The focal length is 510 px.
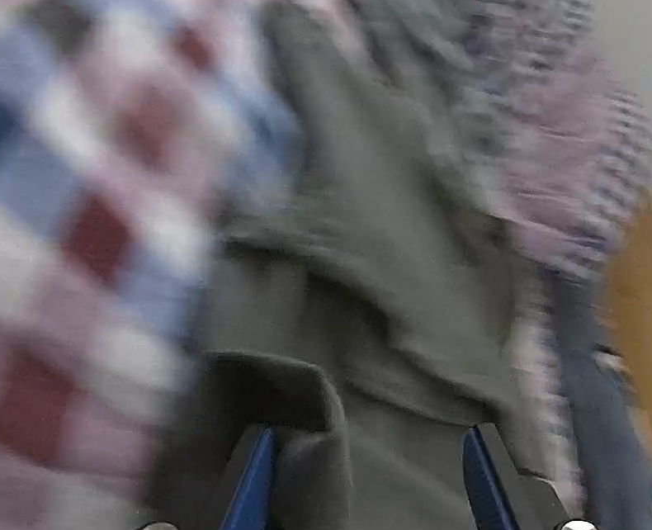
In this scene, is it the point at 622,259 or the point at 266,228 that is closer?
the point at 266,228

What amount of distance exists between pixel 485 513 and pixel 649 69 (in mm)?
1738

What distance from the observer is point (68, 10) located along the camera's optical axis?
0.429ft

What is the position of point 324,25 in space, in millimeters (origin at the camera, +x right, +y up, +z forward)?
(-4, 189, 369)

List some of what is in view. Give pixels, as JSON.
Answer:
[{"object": "soft grey-green cloth garment", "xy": [376, 261]}]

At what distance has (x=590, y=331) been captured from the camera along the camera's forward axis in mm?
1041

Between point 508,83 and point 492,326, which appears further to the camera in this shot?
point 508,83

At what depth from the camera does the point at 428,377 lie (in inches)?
10.22

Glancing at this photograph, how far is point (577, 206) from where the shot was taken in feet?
2.973

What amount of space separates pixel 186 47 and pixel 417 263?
0.200m

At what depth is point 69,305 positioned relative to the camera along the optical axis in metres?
0.119

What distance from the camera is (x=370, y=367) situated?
21.9 centimetres

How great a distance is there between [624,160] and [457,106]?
64.5 centimetres

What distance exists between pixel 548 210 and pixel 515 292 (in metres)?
0.435

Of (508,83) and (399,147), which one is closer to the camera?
(399,147)

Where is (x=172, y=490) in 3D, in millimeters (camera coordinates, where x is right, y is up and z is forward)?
(-45, -64, 132)

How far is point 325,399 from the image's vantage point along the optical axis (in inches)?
5.69

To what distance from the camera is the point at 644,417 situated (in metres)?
1.063
